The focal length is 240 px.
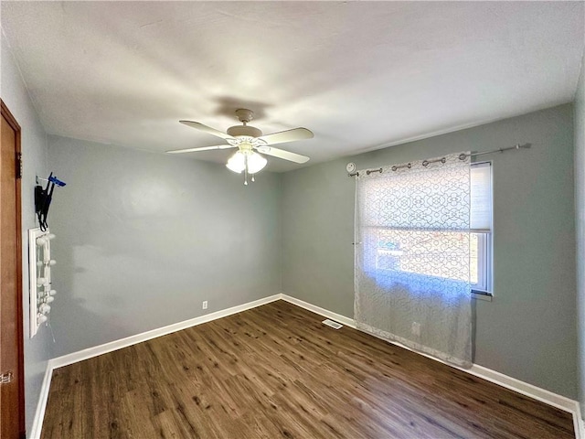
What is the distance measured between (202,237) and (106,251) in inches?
44.4

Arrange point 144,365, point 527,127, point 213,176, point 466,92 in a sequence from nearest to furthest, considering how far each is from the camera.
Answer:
point 466,92 → point 527,127 → point 144,365 → point 213,176

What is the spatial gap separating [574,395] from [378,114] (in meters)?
2.67

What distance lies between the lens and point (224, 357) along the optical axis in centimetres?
261

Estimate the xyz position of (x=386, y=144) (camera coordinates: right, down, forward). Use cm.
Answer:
(114, -91, 288)

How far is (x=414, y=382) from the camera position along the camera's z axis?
2.19 metres

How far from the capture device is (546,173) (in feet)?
6.32

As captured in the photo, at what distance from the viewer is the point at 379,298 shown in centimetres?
299

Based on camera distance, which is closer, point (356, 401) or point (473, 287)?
point (356, 401)

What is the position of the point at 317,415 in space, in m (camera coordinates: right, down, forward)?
(0.20, 1.53, 1.83)

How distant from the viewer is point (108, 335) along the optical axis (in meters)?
2.75

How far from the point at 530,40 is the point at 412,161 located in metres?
1.56

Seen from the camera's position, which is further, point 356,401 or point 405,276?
point 405,276

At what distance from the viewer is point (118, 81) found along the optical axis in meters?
1.50

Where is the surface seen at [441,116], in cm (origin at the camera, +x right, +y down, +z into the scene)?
(131, -90, 207)

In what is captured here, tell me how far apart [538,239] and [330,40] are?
89.7 inches

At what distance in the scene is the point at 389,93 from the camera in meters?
1.68

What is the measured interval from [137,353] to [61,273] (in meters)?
1.18

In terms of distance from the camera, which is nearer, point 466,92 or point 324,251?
point 466,92

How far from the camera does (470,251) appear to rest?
7.60ft

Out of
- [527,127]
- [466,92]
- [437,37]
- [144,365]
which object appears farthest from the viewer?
[144,365]

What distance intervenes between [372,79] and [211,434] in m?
2.66

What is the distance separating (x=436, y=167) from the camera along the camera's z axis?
249cm
